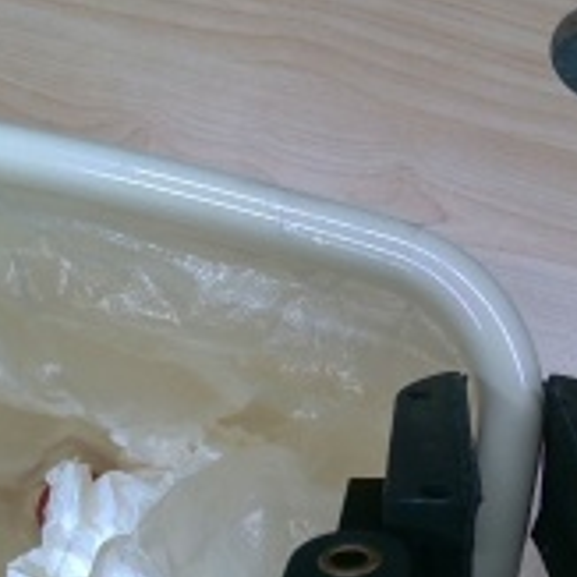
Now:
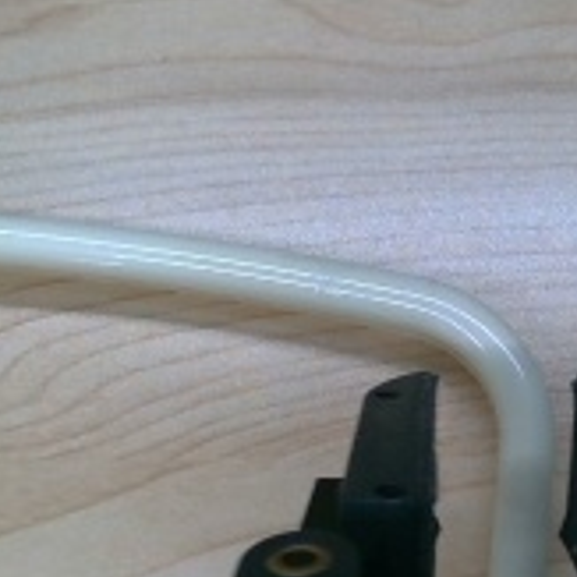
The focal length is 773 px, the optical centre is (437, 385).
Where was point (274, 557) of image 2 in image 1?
on the gripper
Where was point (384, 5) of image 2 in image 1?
out of view
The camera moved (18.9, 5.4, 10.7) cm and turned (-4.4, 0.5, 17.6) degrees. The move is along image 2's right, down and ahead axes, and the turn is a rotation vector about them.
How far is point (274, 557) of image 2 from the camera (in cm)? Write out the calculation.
Same point in image 1: it moves with the camera, so can't triangulate
Depth ≈ 7.0 cm
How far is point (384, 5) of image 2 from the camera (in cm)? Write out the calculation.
Same point in image 1: out of view, so can't triangulate
Depth ≈ 15.9 cm
